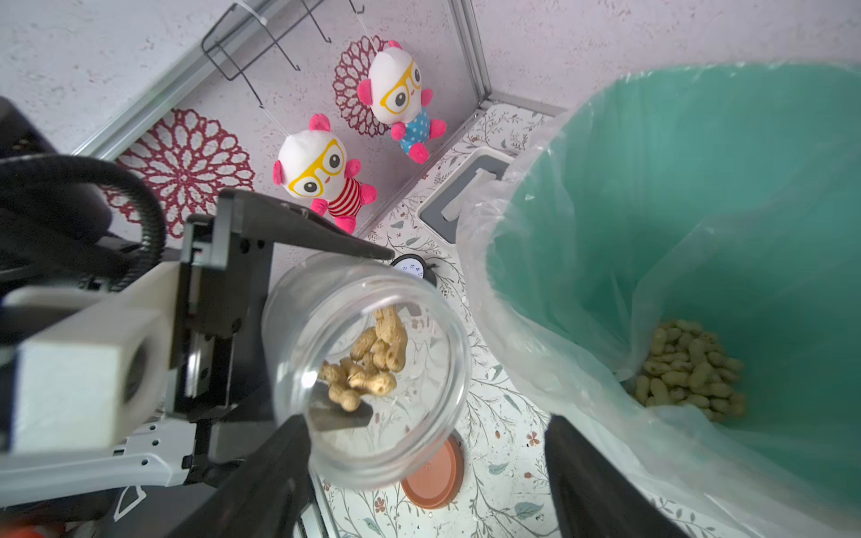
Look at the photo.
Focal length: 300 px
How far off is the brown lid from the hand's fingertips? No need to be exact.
34 cm.

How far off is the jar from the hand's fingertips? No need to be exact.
6 cm.

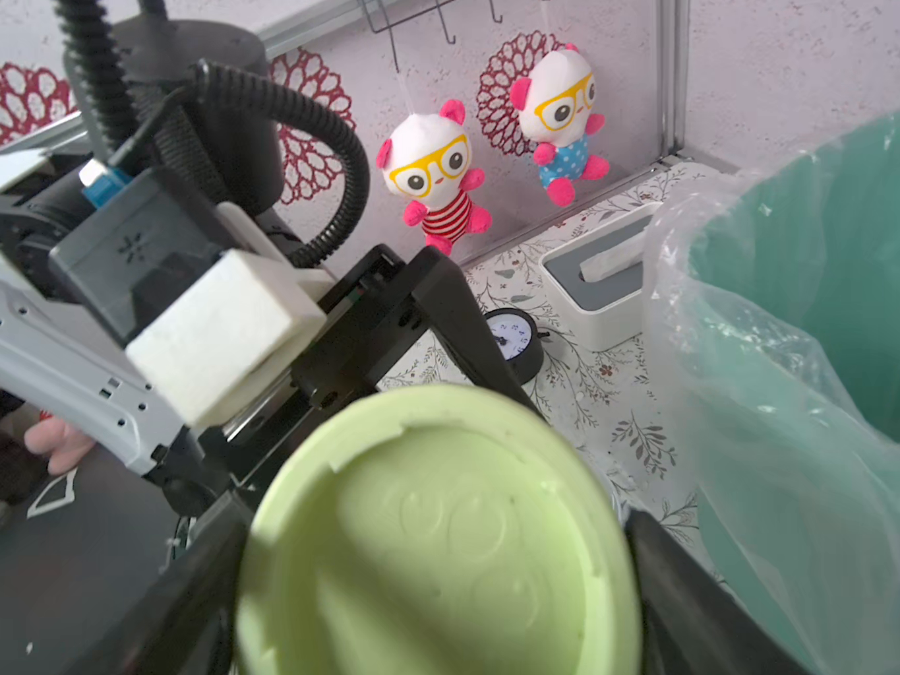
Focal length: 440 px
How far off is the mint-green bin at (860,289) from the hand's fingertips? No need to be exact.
33 cm.

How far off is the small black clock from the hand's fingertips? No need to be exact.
45 cm.

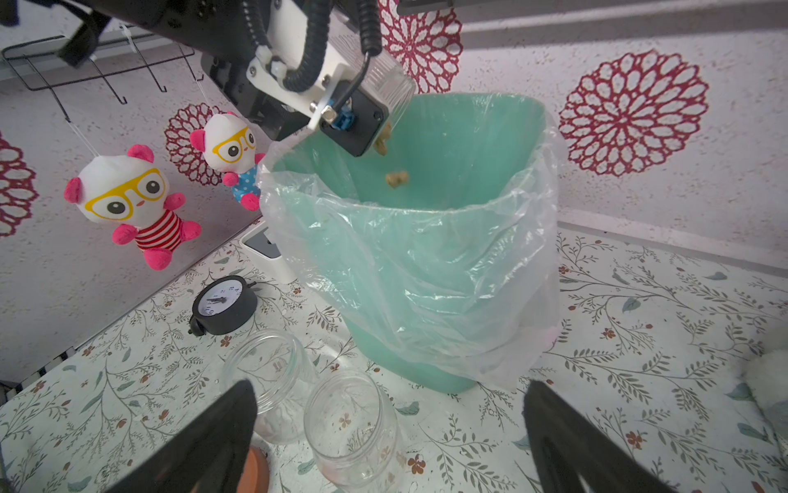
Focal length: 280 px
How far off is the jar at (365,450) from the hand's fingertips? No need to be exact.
14 cm.

